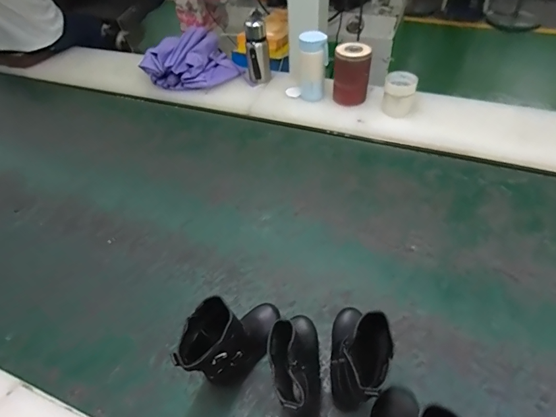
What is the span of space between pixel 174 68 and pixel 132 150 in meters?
0.30

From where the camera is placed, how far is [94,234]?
860 mm

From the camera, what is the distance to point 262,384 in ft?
1.98

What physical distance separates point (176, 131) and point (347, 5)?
1178 mm

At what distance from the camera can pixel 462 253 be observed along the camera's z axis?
75.8cm

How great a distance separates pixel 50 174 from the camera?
1218 millimetres

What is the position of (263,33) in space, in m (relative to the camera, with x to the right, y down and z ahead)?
(-0.045, -0.536, 1.126)

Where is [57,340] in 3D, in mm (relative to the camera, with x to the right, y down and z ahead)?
(-413, 247, 689)

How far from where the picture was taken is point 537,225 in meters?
0.80

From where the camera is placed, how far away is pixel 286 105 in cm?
113.6

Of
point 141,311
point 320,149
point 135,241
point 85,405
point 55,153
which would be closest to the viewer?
point 85,405

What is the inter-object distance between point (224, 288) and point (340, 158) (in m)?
0.47

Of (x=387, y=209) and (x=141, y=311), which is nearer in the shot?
(x=141, y=311)

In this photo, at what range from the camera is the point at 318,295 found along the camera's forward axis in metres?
0.71

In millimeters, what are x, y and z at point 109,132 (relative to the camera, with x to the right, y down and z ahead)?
(-574, -257, 1253)

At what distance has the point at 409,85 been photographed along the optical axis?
1.03 metres

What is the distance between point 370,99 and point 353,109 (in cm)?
11.6

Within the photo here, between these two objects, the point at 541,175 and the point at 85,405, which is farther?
the point at 541,175

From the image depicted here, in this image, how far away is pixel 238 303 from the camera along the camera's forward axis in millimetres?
720

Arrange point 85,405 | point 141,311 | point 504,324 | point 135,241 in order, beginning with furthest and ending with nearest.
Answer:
point 135,241, point 141,311, point 504,324, point 85,405

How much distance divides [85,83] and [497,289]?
61.56 inches

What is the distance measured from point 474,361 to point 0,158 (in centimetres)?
148.6

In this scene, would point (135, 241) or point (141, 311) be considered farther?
point (135, 241)
